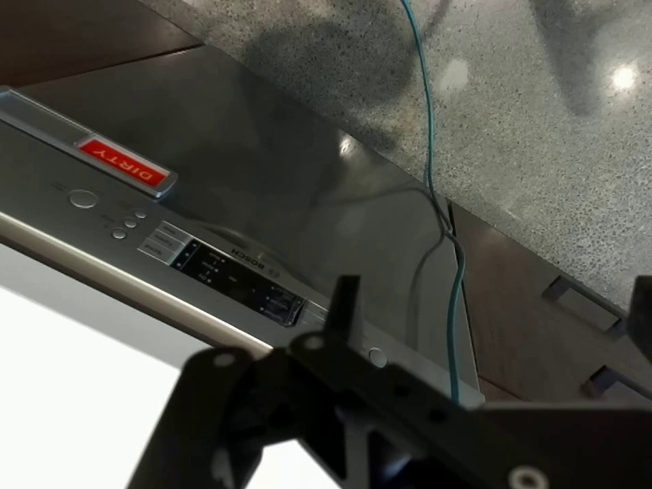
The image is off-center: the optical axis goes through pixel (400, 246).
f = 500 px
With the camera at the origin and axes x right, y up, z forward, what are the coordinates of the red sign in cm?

(-25.9, 7.4, 51.2)

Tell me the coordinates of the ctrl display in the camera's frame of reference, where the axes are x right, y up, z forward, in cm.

(-17.8, -1.6, 44.8)

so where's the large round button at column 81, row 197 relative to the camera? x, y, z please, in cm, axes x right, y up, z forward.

(-27.2, 4.1, 42.5)

